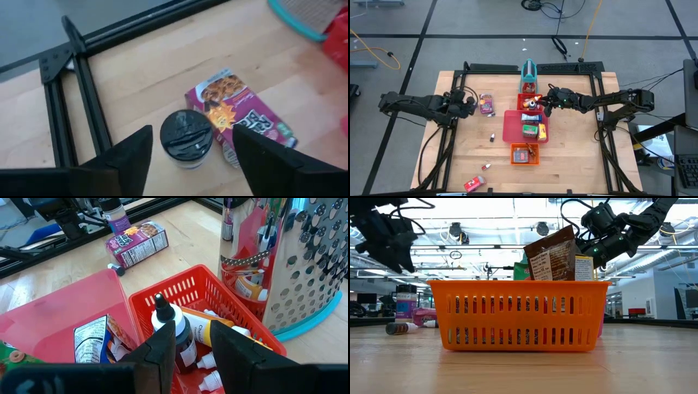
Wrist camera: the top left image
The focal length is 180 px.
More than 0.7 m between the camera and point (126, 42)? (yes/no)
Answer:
No
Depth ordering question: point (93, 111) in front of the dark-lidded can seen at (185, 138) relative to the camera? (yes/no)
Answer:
No
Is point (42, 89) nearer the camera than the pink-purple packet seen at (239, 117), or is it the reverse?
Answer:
The pink-purple packet seen at (239, 117)
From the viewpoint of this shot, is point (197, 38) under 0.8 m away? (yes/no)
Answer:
Yes
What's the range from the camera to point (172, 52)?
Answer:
About 0.327 m
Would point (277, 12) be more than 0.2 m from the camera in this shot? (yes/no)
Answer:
Yes
